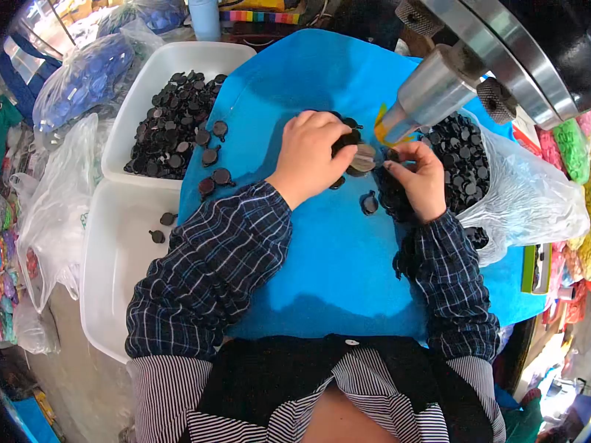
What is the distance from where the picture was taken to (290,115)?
328mm

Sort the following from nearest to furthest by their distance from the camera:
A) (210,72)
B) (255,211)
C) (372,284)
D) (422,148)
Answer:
(255,211), (422,148), (372,284), (210,72)

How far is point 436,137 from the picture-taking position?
1.169ft

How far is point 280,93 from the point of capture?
0.32 meters

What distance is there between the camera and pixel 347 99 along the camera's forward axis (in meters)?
0.33

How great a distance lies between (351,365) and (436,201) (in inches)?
9.07

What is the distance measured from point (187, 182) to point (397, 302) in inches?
14.40

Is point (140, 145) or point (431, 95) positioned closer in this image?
point (431, 95)

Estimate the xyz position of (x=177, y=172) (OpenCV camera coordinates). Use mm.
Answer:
(-208, -86, 356)

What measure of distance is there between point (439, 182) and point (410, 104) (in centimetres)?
14.8

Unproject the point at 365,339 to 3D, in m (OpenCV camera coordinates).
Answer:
(0.096, 0.165, 0.275)

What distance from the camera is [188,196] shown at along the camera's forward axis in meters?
0.30

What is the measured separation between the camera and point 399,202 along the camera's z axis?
0.34m

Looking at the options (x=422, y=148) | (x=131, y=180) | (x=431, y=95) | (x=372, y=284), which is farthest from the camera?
(x=131, y=180)

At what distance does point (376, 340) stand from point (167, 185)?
1.386 feet

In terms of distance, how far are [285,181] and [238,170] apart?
0.10 meters

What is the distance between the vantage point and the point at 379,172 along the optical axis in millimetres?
338

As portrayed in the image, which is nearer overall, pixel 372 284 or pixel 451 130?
pixel 372 284

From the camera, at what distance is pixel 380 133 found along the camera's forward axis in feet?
0.74

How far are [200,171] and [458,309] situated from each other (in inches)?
16.83

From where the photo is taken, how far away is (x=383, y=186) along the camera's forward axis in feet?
1.10

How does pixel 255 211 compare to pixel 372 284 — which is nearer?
pixel 255 211

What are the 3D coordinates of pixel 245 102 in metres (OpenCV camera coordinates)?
(-0.081, -0.191, 0.322)
